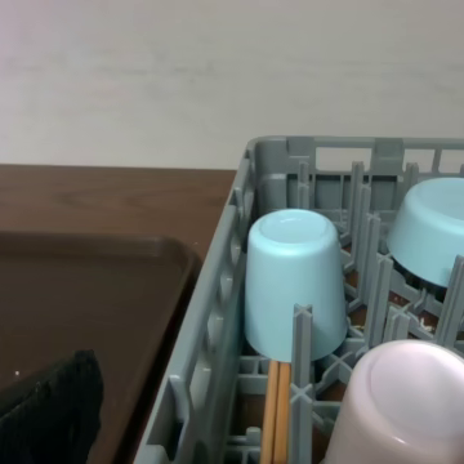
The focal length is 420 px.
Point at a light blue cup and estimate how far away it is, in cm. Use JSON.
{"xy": [294, 262], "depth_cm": 24.9}
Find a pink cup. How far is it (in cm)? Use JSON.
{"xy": [418, 418], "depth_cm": 14.9}
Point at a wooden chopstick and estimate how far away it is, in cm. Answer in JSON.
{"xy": [271, 395], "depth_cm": 26.1}
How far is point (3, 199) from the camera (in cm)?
53.1
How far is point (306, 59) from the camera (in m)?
0.54
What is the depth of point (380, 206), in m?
0.47
